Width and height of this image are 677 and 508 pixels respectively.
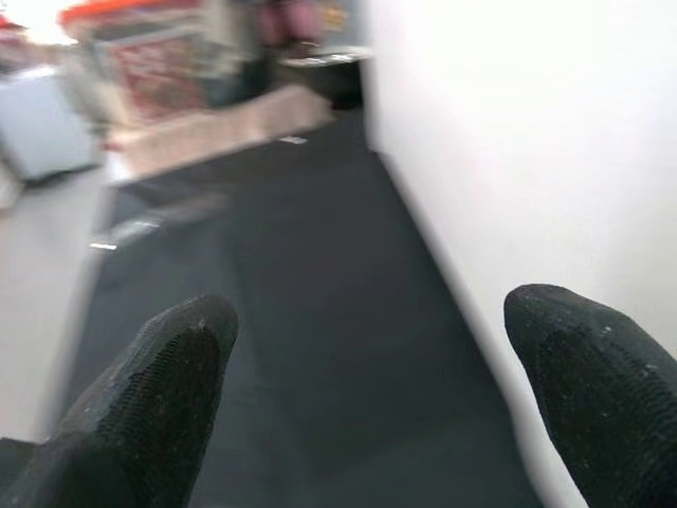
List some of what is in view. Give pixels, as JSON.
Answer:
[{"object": "white panel", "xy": [508, 159]}]

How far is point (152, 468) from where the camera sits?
65mm

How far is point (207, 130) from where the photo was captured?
111.6 cm

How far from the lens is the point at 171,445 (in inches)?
2.72

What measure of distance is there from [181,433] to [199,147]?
1.16 meters

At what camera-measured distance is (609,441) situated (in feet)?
0.23

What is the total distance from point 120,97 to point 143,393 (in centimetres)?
119.4

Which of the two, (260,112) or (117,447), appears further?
(260,112)

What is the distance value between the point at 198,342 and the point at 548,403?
0.07m

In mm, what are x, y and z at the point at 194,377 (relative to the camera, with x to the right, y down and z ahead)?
(-28, 21, 77)

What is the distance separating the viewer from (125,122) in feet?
3.56

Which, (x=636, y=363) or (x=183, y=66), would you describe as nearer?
(x=636, y=363)

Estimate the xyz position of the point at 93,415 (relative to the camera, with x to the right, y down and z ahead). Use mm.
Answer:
(-36, 22, 60)

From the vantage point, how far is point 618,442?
6.8 cm

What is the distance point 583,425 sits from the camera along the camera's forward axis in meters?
0.07

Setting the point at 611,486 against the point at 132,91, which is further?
the point at 132,91

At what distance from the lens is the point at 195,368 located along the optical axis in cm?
7.8

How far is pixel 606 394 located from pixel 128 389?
2.90 inches
